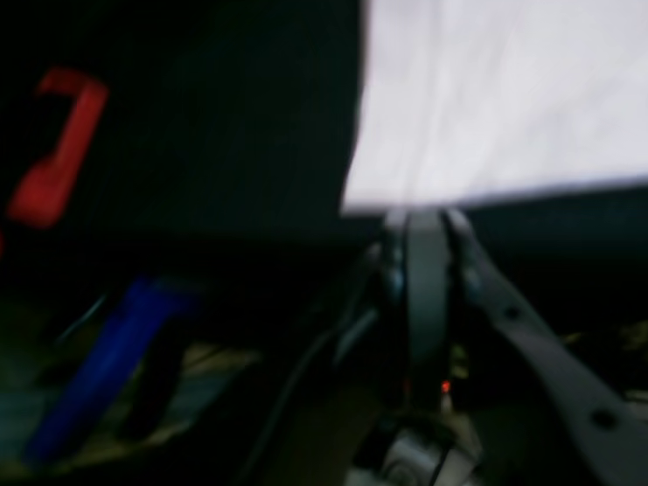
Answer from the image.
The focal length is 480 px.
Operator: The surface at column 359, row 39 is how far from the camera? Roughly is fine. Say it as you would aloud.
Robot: one hundred fifty-six millimetres
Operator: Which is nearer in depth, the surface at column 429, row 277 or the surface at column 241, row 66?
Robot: the surface at column 429, row 277
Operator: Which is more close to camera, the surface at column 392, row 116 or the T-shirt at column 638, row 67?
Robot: the T-shirt at column 638, row 67
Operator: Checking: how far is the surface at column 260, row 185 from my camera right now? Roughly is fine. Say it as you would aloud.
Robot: one hundred seventy millimetres
